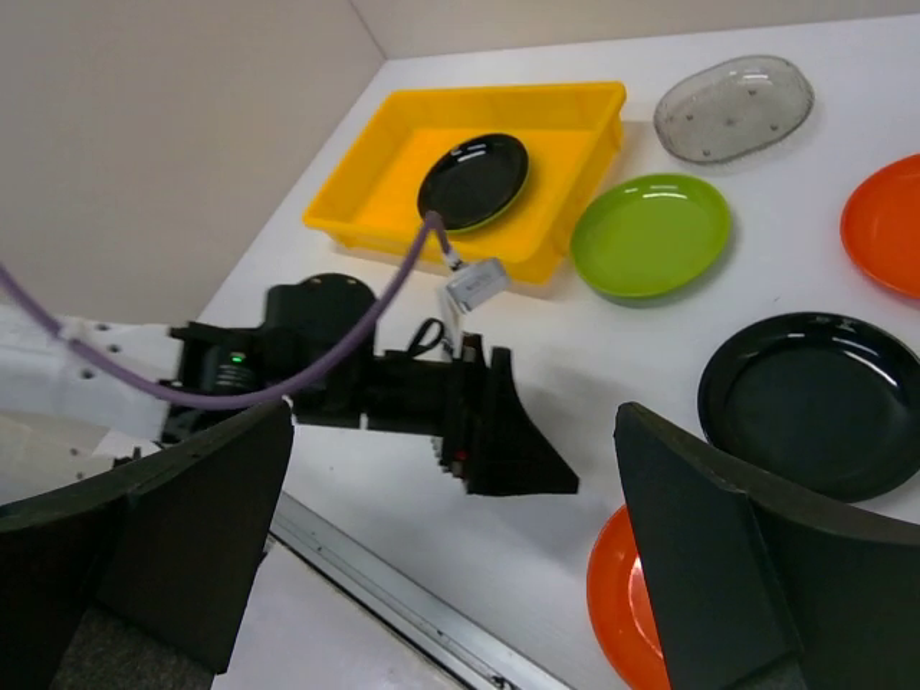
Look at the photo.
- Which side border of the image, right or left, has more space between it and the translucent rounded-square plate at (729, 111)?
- left
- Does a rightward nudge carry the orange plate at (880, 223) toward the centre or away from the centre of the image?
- away from the centre
